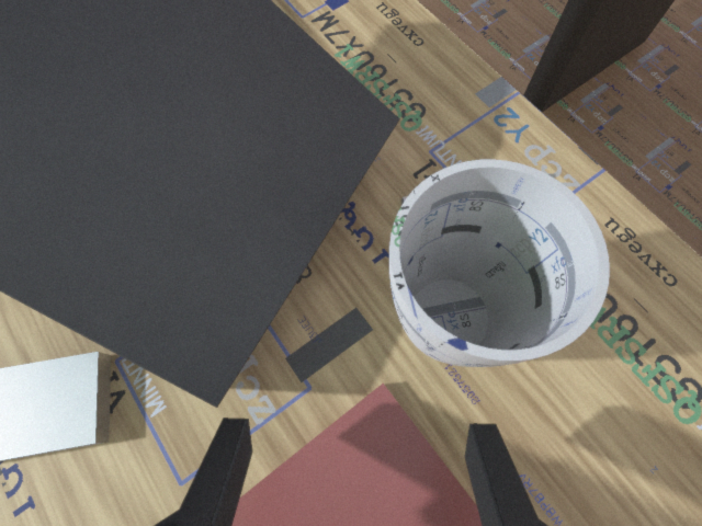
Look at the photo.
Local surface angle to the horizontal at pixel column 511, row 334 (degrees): 81
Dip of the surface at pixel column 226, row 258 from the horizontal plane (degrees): 31
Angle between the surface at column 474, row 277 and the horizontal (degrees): 79
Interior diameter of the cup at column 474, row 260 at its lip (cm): 4.9
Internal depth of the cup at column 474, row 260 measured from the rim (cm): 7.0
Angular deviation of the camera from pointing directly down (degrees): 20
